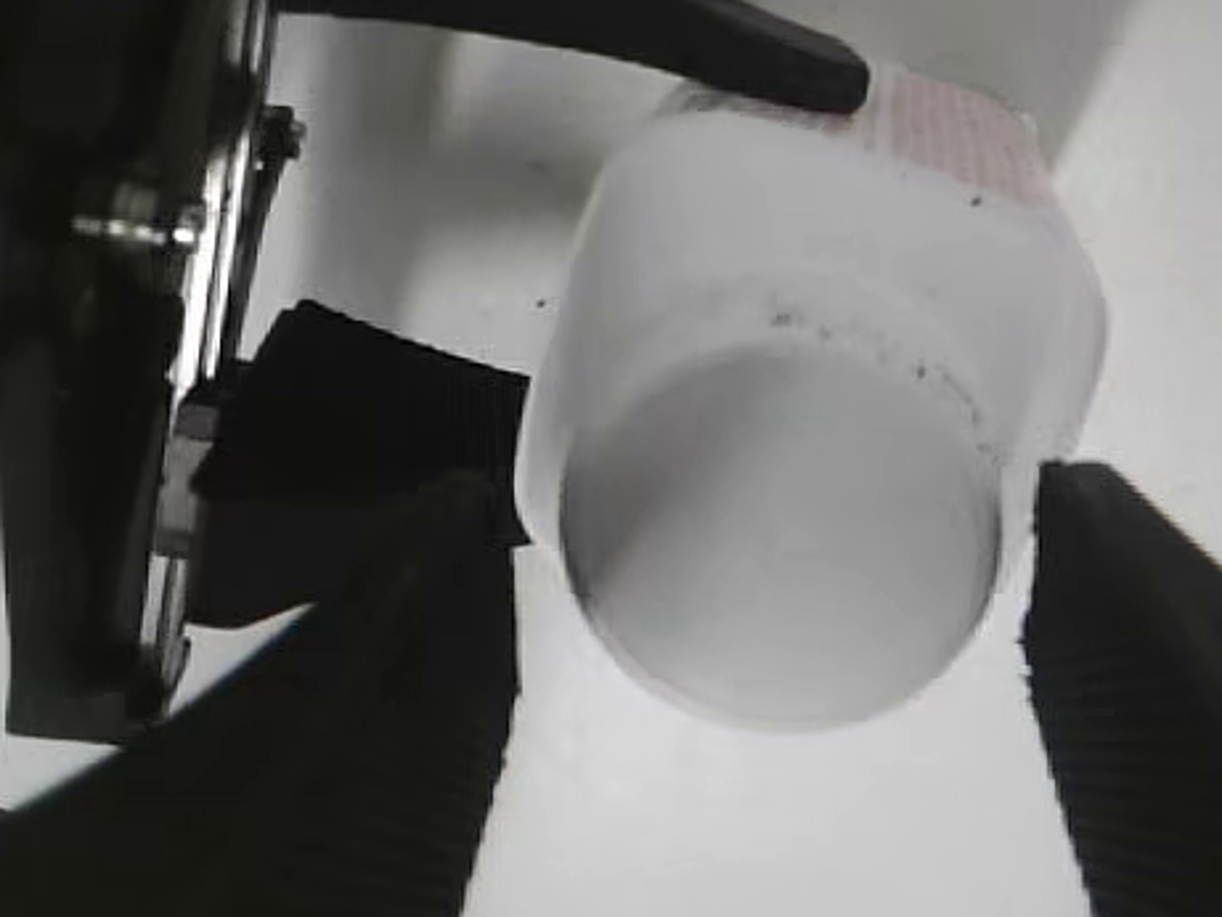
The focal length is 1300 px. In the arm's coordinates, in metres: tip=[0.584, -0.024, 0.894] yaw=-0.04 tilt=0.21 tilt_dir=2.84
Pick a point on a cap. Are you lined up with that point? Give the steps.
Cap: pixel (777, 534)
Going straight down, the gripper lands at: (775, 564)
Offset right in the picture: about 0.003 m
Offset up in the picture: about 0.009 m
Picture right, in the arm's axes = (cos(yaw), sin(yaw)) = (cos(-0.04), sin(-0.04)) = (0.999, -0.040)
Picture up, in the arm's axes = (-sin(yaw), cos(yaw)) = (0.040, 0.999)
Move = offset right * picture right + offset up * picture up = 0.003 * (0.999, -0.040) + 0.009 * (0.040, 0.999) = (0.003, 0.009) m
Target = tip + move = (0.584, -0.024) + (0.003, 0.009) = (0.587, -0.015) m
Length of the move = sqrt(0.003^2 + 0.009^2) = 0.009 m
Lined up (within 0.02 m)? 0.009 < 0.02, so yes
